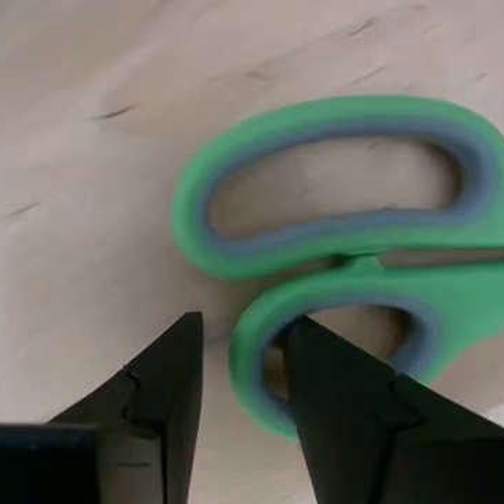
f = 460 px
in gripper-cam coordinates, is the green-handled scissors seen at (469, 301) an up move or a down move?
up
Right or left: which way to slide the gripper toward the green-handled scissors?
right
